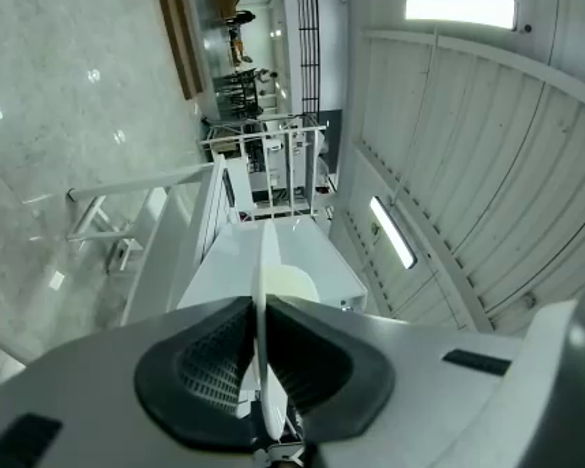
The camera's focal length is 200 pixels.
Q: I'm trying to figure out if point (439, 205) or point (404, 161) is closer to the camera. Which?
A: Point (439, 205) is closer to the camera.
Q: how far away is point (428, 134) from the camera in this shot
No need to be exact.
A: It's roughly 2.1 metres from the lens.
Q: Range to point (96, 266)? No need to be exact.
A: 0.8 metres, roughly.
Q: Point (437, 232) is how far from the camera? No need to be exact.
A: Close to 2.3 metres.
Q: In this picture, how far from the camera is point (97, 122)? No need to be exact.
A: 0.7 metres.
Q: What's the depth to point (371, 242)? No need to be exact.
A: It's about 4.1 metres away.
